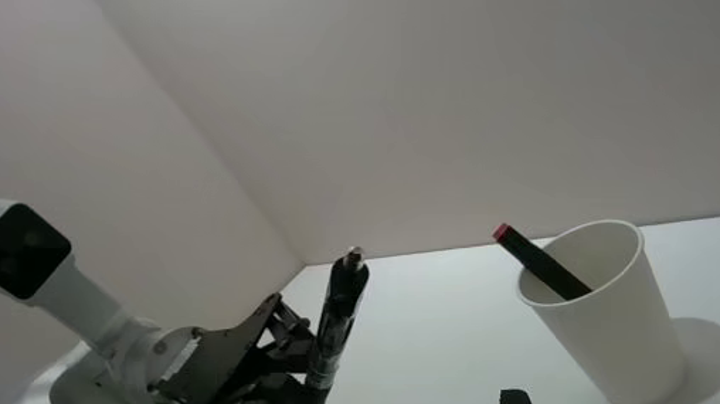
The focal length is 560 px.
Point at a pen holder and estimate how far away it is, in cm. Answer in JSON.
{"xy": [615, 329], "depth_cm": 34.3}
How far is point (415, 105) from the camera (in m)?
0.640
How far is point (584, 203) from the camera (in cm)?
58.6
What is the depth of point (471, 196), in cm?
68.1
